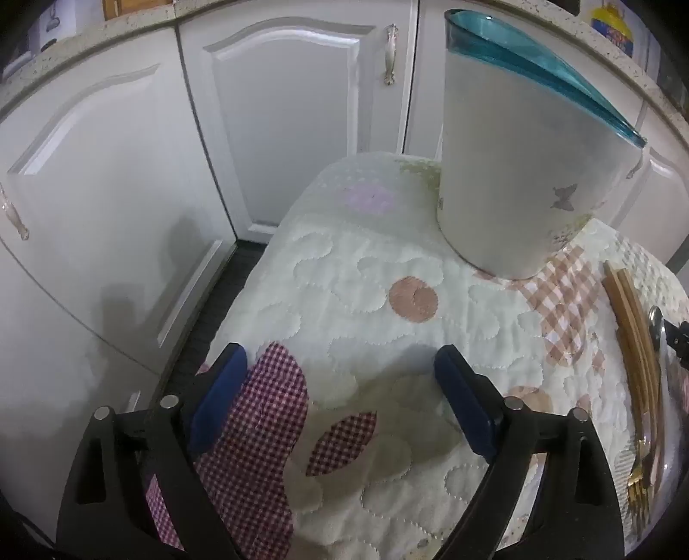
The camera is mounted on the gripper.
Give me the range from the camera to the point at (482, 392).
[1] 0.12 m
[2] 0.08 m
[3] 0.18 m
2
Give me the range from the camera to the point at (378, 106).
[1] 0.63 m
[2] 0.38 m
2
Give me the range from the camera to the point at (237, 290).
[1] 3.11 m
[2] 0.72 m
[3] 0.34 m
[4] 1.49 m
2
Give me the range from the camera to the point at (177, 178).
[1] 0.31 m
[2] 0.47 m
2
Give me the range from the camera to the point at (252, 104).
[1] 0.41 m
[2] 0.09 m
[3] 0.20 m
1
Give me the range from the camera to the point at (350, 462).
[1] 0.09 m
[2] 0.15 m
1
